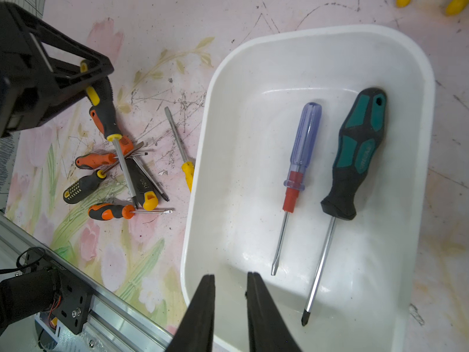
Does the long yellow-handled screwdriver near 187,167 fall short of being as far from the camera as the teal screwdriver near 361,133?
Options: yes | no
no
If the teal screwdriver near 361,133 and the long yellow-handled screwdriver near 187,167 traded places, would the long yellow-handled screwdriver near 187,167 then be on the right or left of the teal screwdriver near 361,133 in the photo?
Options: left | right
right
If the teal screwdriver near 361,133 were perfectly sharp in this shot, would any blur on the long yellow-handled screwdriver near 187,167 come from it being in front of the focus or behind the focus?
Options: in front of the focus | behind the focus
behind the focus
